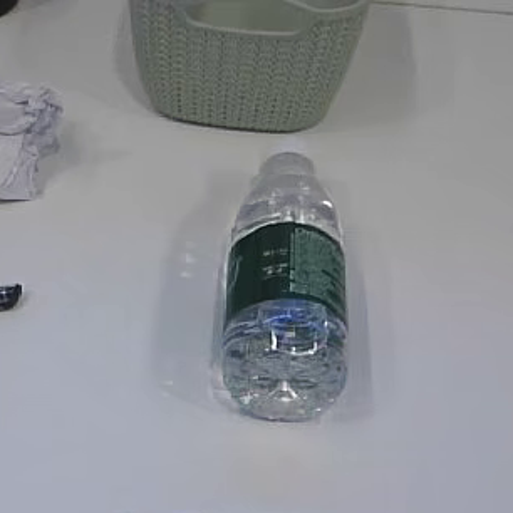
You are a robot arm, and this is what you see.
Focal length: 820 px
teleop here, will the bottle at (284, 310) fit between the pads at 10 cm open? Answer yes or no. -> Yes
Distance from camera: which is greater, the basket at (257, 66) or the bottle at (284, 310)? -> basket
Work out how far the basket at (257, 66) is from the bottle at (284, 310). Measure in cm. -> 20.6
